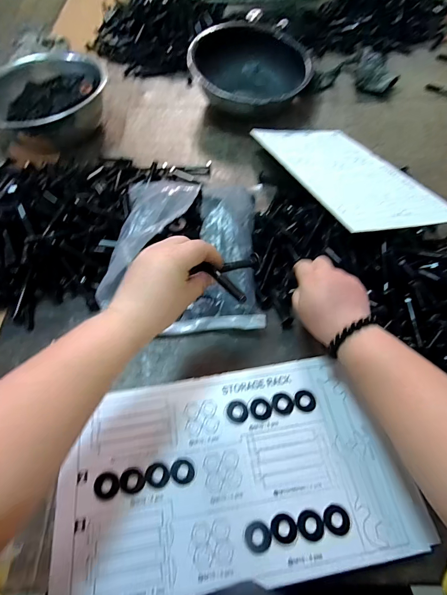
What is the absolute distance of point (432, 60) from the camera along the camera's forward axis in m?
0.769

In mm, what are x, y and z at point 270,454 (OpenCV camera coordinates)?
(48, 161, 329)

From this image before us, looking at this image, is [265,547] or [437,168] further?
[437,168]

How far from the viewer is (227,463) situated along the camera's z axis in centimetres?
32.5

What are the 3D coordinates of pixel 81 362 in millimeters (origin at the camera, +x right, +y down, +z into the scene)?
(-103, 47, 234)

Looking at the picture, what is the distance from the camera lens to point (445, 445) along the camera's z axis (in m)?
0.239

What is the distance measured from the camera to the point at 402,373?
280mm

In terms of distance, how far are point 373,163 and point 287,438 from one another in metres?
0.470

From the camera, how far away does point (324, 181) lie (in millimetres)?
473

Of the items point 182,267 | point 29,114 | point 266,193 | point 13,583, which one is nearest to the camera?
point 182,267

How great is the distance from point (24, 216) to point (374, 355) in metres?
0.472

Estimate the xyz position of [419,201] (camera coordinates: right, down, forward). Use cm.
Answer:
(28.3, -13.9, 46.4)

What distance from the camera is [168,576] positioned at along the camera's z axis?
0.281m

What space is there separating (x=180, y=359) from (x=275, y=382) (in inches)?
5.17

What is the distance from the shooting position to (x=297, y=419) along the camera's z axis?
0.345 m

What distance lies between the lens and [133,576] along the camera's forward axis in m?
0.282

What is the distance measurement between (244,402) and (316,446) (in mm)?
85

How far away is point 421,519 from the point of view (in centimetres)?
30.3

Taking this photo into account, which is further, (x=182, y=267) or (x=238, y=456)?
(x=238, y=456)

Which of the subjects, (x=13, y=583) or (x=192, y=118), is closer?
(x=13, y=583)

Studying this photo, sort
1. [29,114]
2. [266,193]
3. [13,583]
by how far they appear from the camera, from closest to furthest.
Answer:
[13,583], [266,193], [29,114]

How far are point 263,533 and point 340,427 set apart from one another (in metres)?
0.126

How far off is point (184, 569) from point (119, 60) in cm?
99.8
